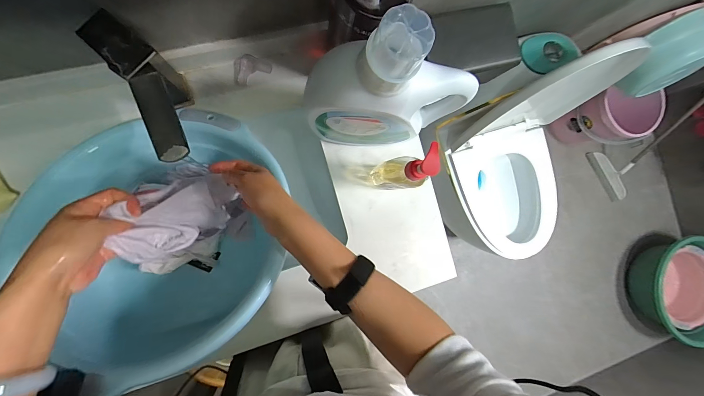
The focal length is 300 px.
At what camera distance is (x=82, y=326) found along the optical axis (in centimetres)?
41.4

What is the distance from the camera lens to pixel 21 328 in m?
0.233

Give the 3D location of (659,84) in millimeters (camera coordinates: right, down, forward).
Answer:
(1007, -373, 984)

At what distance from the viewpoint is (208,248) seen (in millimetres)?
517

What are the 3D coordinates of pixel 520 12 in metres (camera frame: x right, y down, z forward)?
(0.364, -0.402, 0.649)

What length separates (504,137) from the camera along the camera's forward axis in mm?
1099

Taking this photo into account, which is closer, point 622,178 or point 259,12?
point 259,12

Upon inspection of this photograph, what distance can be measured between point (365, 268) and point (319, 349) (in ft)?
0.623

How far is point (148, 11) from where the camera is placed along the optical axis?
38.0 centimetres

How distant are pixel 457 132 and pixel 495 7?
1.429 feet

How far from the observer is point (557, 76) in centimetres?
64.3

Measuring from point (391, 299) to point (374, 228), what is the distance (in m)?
0.263

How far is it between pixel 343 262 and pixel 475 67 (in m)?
0.477

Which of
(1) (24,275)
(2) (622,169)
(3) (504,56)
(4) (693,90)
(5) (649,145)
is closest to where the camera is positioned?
(1) (24,275)

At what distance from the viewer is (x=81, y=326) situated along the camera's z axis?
415 millimetres

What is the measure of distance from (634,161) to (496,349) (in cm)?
128.0

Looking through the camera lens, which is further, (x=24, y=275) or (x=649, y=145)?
(x=649, y=145)

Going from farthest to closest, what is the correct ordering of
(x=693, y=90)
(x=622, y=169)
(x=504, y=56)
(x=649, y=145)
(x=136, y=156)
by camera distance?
1. (x=622, y=169)
2. (x=649, y=145)
3. (x=693, y=90)
4. (x=504, y=56)
5. (x=136, y=156)

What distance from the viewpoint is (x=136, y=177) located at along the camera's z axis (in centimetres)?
52.6

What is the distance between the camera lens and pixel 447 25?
578 millimetres

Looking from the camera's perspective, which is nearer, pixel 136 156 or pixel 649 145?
pixel 136 156

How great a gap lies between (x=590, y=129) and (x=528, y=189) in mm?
465

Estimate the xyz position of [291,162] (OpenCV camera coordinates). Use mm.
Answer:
(-134, -79, 667)
